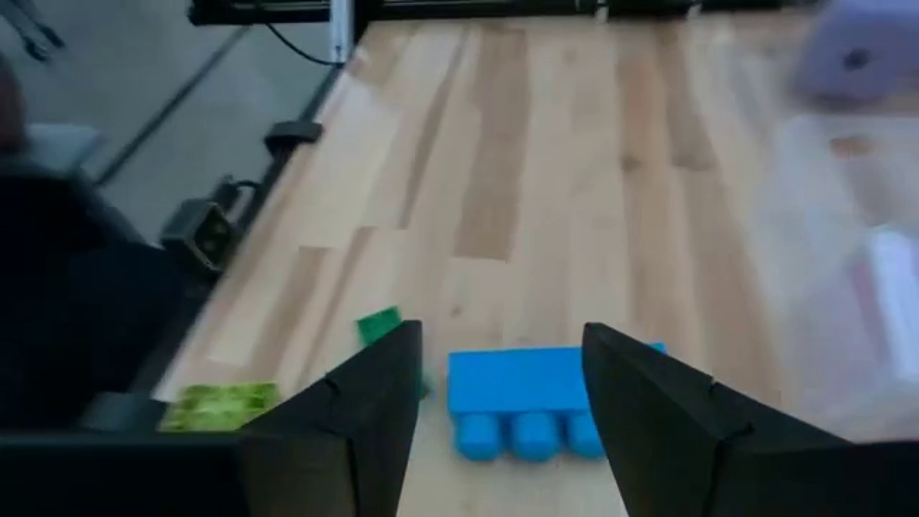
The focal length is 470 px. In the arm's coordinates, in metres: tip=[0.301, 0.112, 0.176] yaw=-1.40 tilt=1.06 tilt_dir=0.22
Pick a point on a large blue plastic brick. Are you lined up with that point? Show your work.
Large blue plastic brick: pixel (519, 404)
Where the gripper would land if lowered straight down: below the picture
Error right in the picture ≈ 0.008 m
Error up in the picture ≈ 0.052 m
Picture right, in the arm's axes = (cos(yaw), sin(yaw)) = (cos(-1.40), sin(-1.40)) = (0.170, -0.985)
Picture up, in the arm's axes = (-sin(yaw), cos(yaw)) = (0.985, 0.170)
Move = error right * picture right + error up * picture up = 0.008 * (0.170, -0.985) + 0.052 * (0.985, 0.170) = (0.053, 0.001) m
New position = tip + move = (0.301, 0.112) + (0.053, 0.001) = (0.354, 0.113) m
Length of the move = sqrt(0.053^2 + 0.001^2) = 0.053 m
Lined up (within 0.02 m)? 0.053 >= 0.02, so no
